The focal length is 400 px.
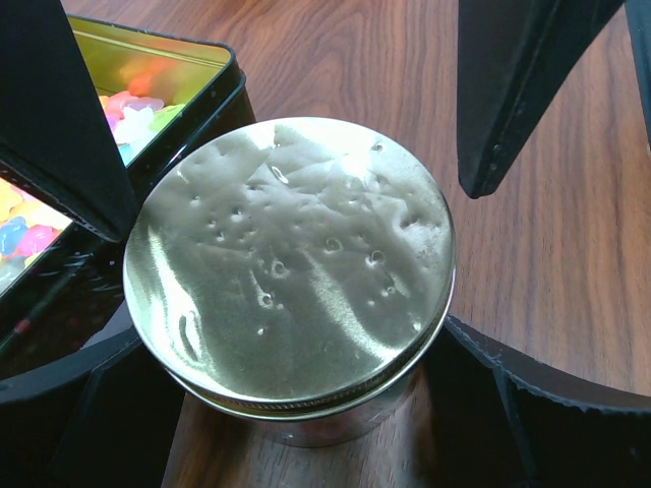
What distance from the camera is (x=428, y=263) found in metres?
0.091

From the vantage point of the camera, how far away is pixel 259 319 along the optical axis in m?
0.087

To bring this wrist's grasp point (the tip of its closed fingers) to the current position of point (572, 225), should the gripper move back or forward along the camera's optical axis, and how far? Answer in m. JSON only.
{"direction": "forward", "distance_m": 0.022}

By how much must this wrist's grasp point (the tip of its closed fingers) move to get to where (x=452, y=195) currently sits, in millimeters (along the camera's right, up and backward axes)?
(64, 48, -37)

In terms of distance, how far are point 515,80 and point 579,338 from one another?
11.6 cm

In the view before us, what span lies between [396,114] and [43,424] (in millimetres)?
203

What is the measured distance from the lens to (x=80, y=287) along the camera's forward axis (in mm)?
134

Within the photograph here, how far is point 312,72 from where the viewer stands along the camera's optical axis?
248 millimetres

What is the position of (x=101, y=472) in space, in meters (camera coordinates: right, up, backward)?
(-0.049, -0.048, -0.083)

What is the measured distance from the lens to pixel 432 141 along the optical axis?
20.5cm

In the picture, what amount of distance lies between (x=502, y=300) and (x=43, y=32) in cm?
16.1

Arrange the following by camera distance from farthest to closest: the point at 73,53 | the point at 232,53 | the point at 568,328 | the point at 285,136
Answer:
1. the point at 232,53
2. the point at 568,328
3. the point at 285,136
4. the point at 73,53

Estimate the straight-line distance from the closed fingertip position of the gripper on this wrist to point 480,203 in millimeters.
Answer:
94

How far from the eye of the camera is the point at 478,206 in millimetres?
180

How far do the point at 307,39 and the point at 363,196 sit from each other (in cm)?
21.4

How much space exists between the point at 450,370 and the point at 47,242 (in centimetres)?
18.2

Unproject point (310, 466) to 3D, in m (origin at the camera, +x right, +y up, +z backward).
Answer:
(-0.007, -0.072, -0.130)

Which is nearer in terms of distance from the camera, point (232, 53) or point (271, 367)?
point (271, 367)

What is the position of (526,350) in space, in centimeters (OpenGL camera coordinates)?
(7.1, -3.8, -14.4)

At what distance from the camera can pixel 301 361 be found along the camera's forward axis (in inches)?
3.24

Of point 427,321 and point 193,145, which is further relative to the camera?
point 193,145

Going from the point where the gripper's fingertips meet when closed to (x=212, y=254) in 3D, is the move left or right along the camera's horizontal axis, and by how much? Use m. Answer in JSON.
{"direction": "left", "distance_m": 0.021}

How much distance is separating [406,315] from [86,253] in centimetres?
10.9

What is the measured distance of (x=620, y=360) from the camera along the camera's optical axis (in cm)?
13.8

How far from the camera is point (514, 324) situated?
0.489 ft

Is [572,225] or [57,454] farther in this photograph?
[572,225]

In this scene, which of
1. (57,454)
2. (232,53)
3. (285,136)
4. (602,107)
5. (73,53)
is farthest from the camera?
(602,107)
